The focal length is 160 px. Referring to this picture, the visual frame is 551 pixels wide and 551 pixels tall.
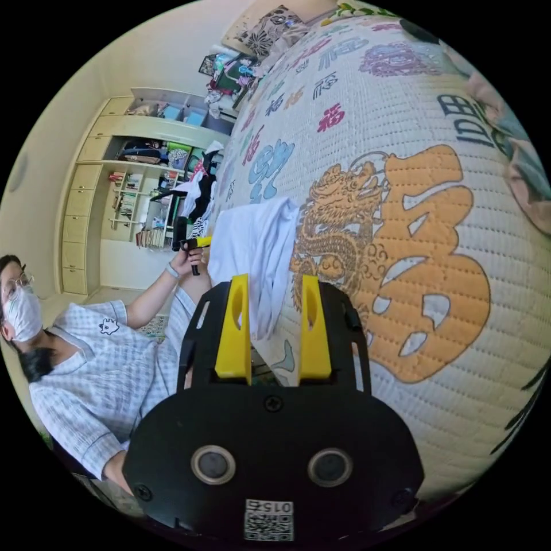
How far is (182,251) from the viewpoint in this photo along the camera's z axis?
0.475 m

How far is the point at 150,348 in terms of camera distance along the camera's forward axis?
0.326 metres

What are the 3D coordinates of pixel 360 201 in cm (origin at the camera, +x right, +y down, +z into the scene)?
(6.3, -5.8, 10.3)

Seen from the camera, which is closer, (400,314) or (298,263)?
(400,314)

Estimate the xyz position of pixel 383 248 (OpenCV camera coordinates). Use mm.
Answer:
(69, -20, 90)

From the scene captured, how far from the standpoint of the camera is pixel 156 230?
1817mm

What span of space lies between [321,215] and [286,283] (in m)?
0.078

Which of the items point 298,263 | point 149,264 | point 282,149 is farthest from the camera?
point 149,264

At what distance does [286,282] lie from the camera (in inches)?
6.88

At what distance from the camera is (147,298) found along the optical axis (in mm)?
457

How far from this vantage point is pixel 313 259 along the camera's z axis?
0.470ft

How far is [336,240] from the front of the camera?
122mm

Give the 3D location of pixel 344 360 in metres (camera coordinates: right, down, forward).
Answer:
(0.030, 0.036, 0.062)

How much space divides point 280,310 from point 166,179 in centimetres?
272.3

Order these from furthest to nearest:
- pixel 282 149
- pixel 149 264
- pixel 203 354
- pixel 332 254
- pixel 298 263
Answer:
pixel 149 264
pixel 282 149
pixel 298 263
pixel 332 254
pixel 203 354

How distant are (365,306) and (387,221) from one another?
5.9cm

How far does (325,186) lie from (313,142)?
0.263 feet

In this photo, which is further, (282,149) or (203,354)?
(282,149)

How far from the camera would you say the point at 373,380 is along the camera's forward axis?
0.270 ft

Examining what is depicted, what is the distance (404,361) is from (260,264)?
0.503 ft

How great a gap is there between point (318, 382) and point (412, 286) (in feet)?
0.244

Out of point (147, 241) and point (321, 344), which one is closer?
point (321, 344)

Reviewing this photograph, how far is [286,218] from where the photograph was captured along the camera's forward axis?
16.4cm
